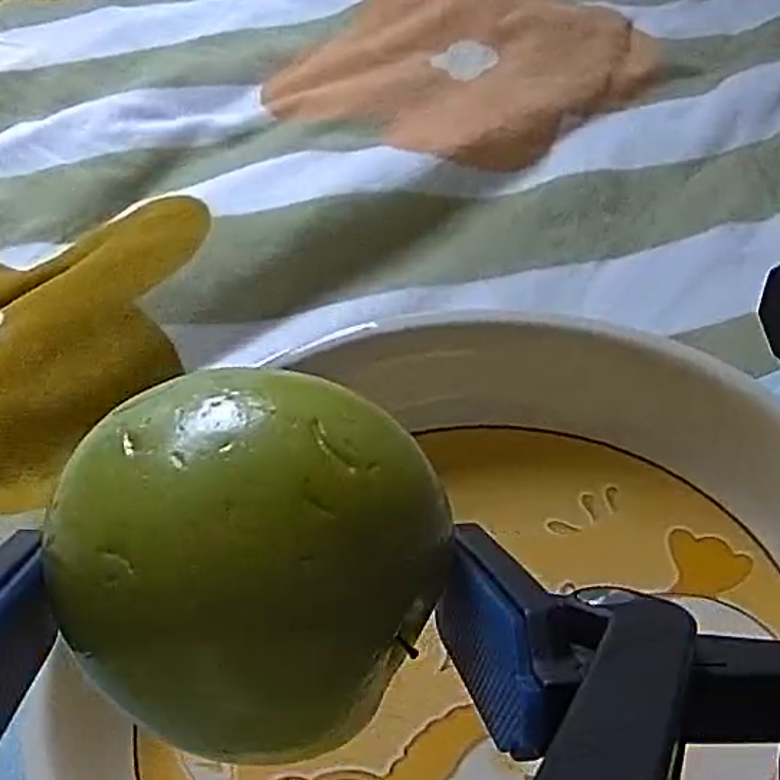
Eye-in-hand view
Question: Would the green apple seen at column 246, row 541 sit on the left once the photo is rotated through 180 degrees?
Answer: no

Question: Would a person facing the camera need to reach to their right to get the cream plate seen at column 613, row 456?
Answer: no

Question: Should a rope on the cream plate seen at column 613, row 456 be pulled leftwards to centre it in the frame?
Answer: yes

